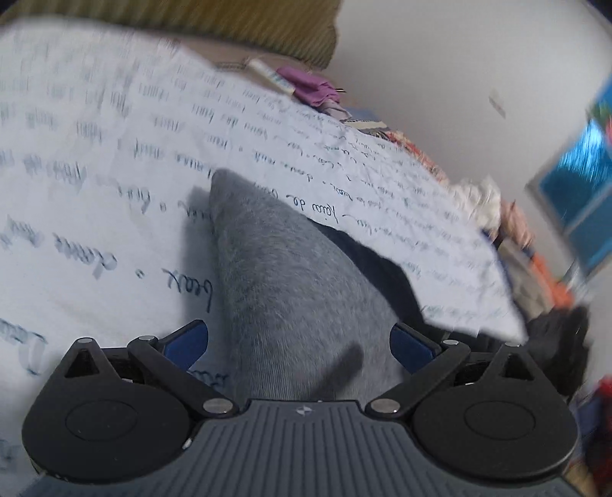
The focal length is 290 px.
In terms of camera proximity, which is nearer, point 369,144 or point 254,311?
point 254,311

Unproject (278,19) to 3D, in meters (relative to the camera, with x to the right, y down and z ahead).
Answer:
(-0.116, -1.108, 0.988)

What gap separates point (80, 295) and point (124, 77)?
323 mm

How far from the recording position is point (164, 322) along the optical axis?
0.15m

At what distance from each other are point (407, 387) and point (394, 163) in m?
0.72

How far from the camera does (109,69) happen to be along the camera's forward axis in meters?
0.27

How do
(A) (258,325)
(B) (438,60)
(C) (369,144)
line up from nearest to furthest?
(A) (258,325) < (C) (369,144) < (B) (438,60)

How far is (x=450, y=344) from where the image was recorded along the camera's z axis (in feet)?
0.30

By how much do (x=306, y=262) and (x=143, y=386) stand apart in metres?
0.12

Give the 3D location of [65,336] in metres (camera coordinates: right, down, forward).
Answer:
(-0.126, 0.042, 0.108)

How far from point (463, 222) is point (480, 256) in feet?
0.34

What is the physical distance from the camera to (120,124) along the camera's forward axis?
223 mm

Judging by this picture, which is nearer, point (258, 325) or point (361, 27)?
point (258, 325)

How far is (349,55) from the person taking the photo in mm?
1671

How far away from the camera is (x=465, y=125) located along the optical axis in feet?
5.22

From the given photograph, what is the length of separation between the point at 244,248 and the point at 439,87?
2.04 meters

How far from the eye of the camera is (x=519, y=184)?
5.232 feet

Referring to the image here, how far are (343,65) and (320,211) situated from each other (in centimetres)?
194.8

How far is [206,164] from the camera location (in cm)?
26.4

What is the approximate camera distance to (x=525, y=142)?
4.761 feet

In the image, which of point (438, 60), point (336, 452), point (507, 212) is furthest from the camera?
point (438, 60)

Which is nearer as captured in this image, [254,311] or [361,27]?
[254,311]

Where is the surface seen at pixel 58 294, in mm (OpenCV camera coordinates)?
(-139, 22, 117)
